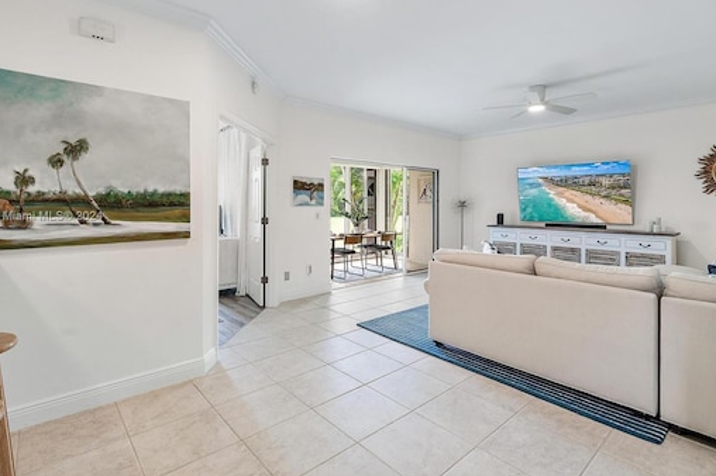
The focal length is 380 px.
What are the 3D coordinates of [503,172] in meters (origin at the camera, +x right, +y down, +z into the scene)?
(2.69, -1.22, 6.82)

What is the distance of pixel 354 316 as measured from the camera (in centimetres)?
447

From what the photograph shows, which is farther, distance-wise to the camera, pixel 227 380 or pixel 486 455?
pixel 227 380

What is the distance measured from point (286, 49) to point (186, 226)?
1794 mm

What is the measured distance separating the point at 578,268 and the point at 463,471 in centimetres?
155

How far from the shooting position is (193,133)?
2.84m

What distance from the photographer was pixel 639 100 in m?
4.73

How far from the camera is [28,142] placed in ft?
7.50

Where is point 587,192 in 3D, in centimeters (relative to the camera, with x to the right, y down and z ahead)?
(352, -71, 566)

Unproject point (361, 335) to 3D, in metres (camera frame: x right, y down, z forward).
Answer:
(0.05, 0.95, 3.83)

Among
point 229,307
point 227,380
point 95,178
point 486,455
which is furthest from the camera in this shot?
point 229,307

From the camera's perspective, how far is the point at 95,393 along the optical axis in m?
2.59

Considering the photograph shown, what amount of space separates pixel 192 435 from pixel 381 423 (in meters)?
1.08

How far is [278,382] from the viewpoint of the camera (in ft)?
9.48

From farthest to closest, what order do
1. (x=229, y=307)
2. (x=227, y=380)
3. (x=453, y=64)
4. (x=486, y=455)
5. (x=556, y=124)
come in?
(x=556, y=124) > (x=229, y=307) > (x=453, y=64) > (x=227, y=380) > (x=486, y=455)

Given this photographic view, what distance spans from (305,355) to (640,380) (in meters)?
2.42

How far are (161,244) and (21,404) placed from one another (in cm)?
116

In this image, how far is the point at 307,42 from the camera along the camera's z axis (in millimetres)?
3196

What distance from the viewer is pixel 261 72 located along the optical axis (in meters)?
3.88

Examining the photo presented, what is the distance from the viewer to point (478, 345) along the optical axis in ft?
10.3

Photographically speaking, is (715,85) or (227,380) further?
(715,85)

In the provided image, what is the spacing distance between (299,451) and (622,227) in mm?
5532
